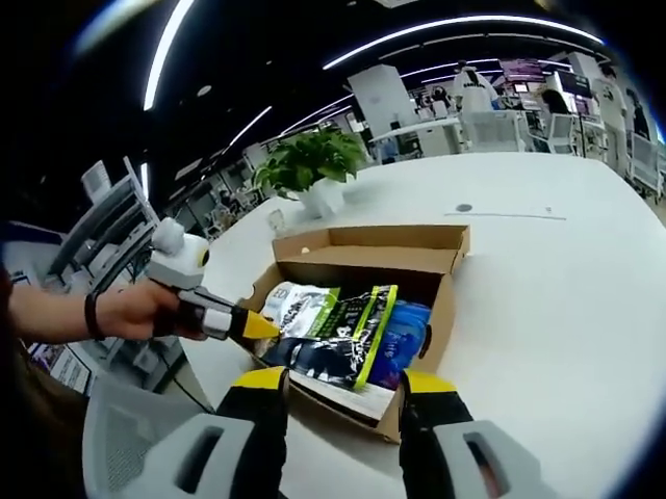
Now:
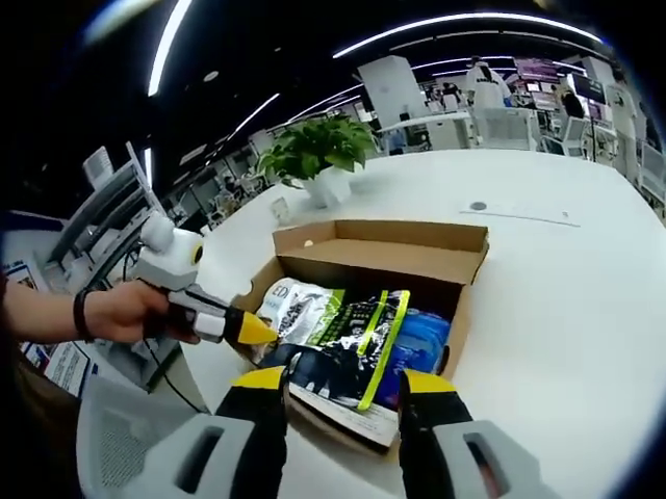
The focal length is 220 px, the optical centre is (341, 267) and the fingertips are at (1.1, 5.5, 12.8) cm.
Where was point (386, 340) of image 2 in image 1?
[377, 328]
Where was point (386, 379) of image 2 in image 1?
[378, 362]
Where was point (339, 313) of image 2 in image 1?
[335, 308]
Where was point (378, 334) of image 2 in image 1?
[370, 324]
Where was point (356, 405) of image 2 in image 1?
[351, 386]
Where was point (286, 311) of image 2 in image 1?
[287, 309]
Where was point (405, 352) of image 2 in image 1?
[394, 337]
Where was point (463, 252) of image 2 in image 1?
[447, 250]
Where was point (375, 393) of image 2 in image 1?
[368, 374]
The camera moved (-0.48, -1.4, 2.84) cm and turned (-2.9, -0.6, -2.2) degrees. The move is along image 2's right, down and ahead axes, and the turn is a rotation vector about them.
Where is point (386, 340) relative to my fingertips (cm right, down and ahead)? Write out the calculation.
Match in image 1: (377, 328)
Lens distortion: too large to triangulate
Depth: about 18.1 cm
Right of the camera: about 3.9 cm
Down from the camera: about 6.4 cm
From the fingertips = (right, down, depth) - fingertips = (3.9, 6.4, 18.1) - (1.1, 5.5, 12.8) = (2.8, 0.9, 5.3) cm
Between the fingers? no
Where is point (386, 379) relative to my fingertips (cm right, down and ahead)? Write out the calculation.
Match in image 1: (378, 362)
Lens distortion: too large to triangulate
Depth: about 15.8 cm
Right of the camera: about 3.6 cm
Down from the camera: about 9.1 cm
From the fingertips = (right, down, depth) - fingertips = (3.6, 9.1, 15.8) - (1.1, 5.5, 12.8) = (2.5, 3.6, 3.0) cm
Between the fingers? no
